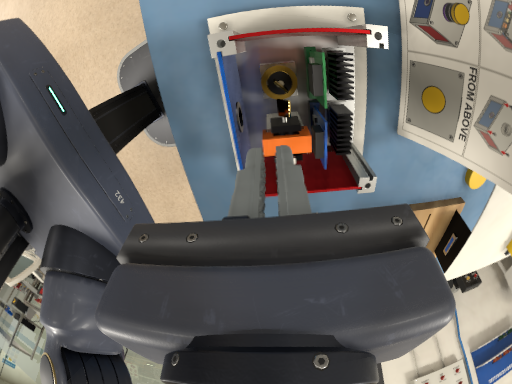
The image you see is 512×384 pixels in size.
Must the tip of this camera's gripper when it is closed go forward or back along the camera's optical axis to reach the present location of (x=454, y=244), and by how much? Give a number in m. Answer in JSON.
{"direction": "forward", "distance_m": 0.143}

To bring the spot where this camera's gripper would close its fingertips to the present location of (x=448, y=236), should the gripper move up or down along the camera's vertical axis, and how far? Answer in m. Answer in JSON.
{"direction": "down", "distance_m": 0.111}

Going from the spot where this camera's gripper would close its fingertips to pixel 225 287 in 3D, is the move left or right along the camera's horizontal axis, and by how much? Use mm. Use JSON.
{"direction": "left", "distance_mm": 18}

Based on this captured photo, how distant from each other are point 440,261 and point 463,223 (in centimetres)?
11.2

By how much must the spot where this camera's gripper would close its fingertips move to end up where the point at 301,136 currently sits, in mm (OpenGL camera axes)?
(28, 23, -23)

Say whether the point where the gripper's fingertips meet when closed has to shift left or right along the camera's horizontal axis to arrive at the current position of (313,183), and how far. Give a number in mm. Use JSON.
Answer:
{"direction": "right", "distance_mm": 45}

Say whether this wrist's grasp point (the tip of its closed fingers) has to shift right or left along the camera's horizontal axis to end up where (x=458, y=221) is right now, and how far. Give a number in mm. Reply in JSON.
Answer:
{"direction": "right", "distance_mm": 361}

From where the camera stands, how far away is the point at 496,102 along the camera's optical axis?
114 mm

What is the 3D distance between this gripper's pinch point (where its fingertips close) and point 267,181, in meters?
0.066

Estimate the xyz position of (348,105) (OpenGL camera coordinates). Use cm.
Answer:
(10.2, 9.6, -22.4)

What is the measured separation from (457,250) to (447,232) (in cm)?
4.7

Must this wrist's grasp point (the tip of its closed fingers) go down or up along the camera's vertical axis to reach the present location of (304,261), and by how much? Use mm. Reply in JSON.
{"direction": "down", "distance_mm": 44}

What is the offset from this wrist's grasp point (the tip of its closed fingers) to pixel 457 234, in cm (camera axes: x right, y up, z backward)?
(36.3, -10.3, -13.6)

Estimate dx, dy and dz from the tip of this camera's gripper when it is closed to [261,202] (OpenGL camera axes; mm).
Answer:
(-7, -29, 42)

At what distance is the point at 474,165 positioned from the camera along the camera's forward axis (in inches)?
6.37

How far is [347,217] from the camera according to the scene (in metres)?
0.073

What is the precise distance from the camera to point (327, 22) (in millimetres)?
174

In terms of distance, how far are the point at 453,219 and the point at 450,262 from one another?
85 millimetres

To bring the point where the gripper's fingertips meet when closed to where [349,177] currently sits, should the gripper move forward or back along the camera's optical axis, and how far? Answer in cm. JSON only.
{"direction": "forward", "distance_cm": 5.1}

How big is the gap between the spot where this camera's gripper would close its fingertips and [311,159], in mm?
104
